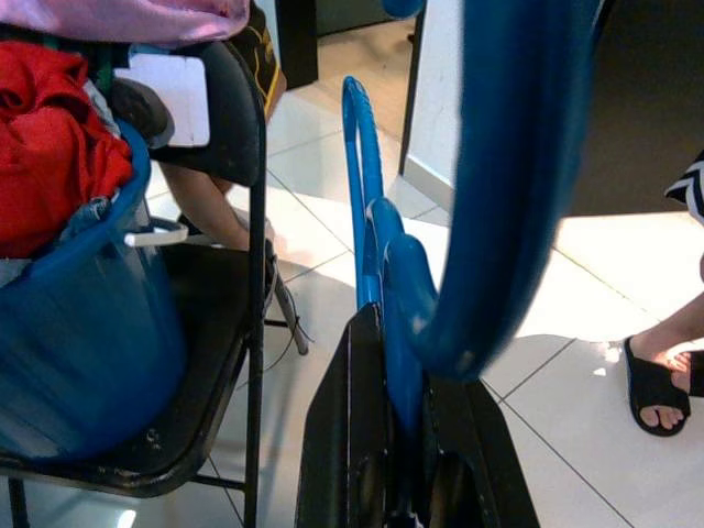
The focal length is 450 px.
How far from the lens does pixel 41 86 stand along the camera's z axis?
1.291 ft

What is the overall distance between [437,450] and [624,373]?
3.717 feet

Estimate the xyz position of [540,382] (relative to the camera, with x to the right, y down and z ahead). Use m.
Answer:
(0.415, 0.275, 0.981)

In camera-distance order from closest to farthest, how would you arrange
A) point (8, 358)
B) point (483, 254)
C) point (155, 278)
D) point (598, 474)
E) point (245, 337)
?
1. point (483, 254)
2. point (8, 358)
3. point (155, 278)
4. point (245, 337)
5. point (598, 474)

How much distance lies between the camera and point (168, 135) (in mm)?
544

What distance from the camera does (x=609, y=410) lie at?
0.935m

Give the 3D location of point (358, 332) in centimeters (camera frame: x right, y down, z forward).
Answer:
(0.1, 1.4, 8.1)

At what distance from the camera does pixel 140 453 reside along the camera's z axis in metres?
0.518

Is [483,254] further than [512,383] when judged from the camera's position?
No

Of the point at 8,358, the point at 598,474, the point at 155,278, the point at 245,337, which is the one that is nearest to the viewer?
the point at 8,358

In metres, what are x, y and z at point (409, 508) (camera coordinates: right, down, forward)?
(0.009, 0.040, 0.070)

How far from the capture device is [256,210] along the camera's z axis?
593mm

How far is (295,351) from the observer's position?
3.389 feet

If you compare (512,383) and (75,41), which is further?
(512,383)

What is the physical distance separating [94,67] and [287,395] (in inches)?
27.74

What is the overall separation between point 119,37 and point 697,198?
0.881 metres

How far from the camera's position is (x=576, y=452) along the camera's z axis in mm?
871

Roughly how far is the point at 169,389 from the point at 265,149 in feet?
1.093

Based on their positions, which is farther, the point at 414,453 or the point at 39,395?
the point at 39,395

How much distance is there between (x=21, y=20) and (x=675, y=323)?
113.4 centimetres

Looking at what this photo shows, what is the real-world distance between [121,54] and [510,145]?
1.923 ft

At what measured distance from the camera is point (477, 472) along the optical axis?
0.062 meters

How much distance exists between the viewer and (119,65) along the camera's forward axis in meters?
0.513
